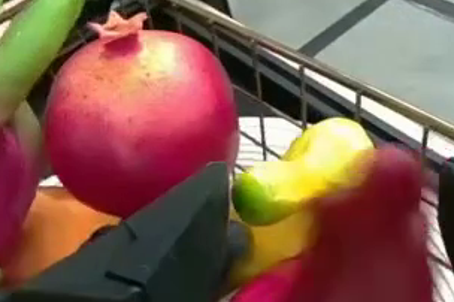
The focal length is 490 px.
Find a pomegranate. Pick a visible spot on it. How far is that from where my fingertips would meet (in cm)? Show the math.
Where the fingertips would meet: at (346, 186), depth ~ 10.9 cm
Pomegranate: at (141, 106), depth ~ 17.8 cm
Forward = object depth - fingertip depth = 17.8 - 10.9 = 6.9 cm
Right of the fingertips ~ -6.8 cm
Down from the fingertips ~ -1.7 cm
Straight-line distance = sqrt(forward**2 + right**2 + down**2) = sqrt(6.9**2 + (-6.8)**2 + (-1.7)**2) = 9.8 cm
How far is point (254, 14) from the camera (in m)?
1.843
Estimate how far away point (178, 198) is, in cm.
8.5
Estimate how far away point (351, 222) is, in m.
0.121
